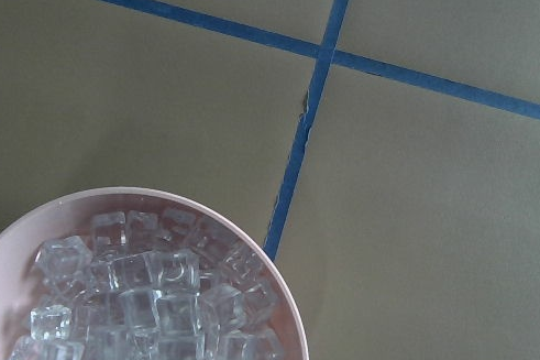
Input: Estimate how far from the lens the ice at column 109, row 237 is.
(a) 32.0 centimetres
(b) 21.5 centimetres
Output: a
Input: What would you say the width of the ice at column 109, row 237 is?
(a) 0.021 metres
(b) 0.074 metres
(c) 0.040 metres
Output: a
